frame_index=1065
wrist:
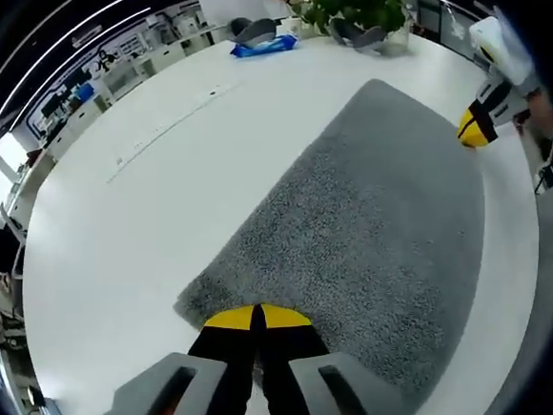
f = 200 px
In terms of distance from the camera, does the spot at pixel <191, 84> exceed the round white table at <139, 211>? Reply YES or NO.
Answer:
YES
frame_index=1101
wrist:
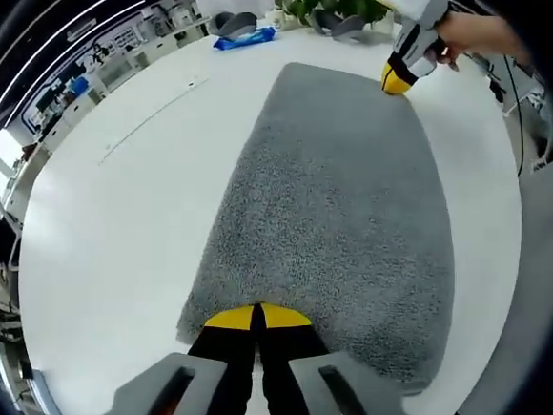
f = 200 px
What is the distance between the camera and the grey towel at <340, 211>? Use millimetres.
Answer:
132 millimetres
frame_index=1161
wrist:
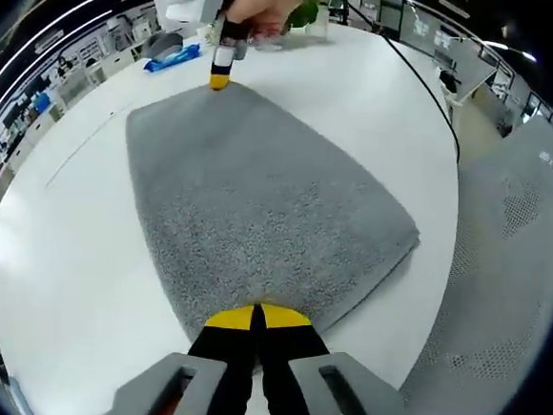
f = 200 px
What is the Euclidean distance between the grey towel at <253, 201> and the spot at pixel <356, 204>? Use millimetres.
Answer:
76 millimetres
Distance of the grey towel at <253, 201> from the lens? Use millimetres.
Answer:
145 millimetres
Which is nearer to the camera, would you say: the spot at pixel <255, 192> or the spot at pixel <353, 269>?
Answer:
The spot at pixel <353, 269>
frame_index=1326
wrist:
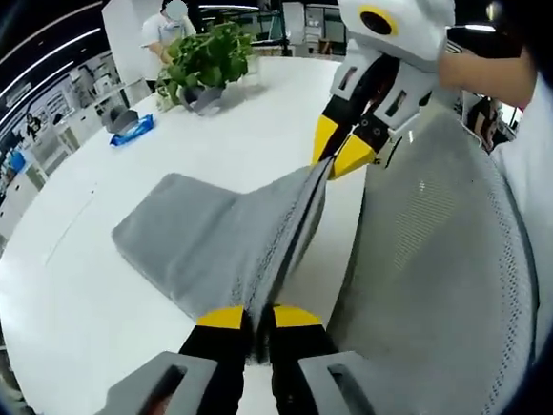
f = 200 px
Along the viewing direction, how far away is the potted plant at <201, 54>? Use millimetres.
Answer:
469 millimetres
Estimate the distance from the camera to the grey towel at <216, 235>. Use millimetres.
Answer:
266 millimetres
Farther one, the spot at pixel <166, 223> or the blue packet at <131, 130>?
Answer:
The blue packet at <131, 130>
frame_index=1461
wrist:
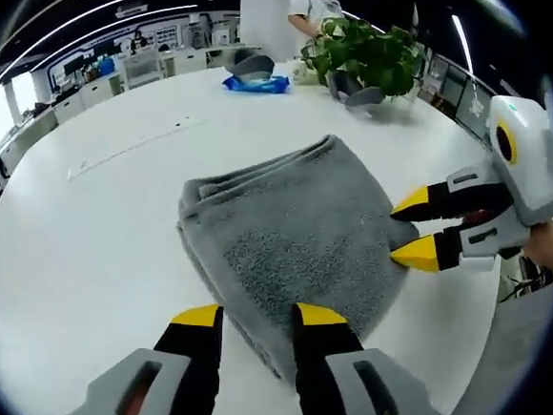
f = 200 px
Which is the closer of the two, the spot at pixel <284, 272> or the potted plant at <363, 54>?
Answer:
The spot at pixel <284, 272>
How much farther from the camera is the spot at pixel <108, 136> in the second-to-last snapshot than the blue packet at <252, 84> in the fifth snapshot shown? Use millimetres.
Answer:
142 millimetres
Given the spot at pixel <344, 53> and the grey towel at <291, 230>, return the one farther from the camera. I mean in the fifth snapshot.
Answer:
The spot at pixel <344, 53>
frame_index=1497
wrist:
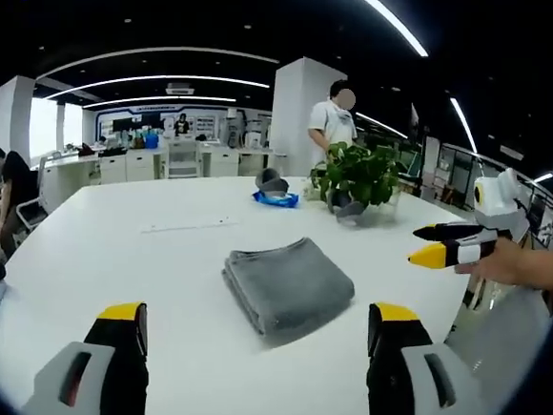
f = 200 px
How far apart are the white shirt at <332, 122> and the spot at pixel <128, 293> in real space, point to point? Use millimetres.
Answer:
1744 millimetres
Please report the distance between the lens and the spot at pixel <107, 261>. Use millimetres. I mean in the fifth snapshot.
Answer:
141 millimetres
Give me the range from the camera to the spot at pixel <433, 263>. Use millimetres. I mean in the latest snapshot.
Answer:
211 millimetres
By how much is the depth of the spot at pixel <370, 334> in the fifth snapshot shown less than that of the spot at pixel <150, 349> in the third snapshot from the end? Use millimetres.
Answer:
43 millimetres
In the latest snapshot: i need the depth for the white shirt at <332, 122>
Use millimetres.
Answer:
1571 millimetres
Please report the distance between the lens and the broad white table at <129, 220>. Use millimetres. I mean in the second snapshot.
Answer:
172 millimetres
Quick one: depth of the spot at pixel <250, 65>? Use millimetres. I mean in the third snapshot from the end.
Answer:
623 millimetres
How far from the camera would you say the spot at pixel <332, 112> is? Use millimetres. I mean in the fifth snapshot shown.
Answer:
422 millimetres
